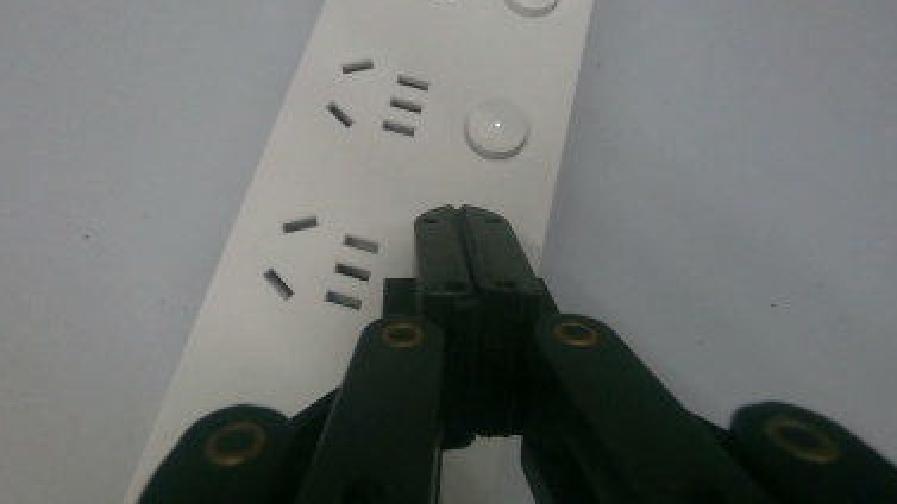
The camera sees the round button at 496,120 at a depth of 10.4 centimetres.
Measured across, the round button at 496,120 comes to 1.2 centimetres.
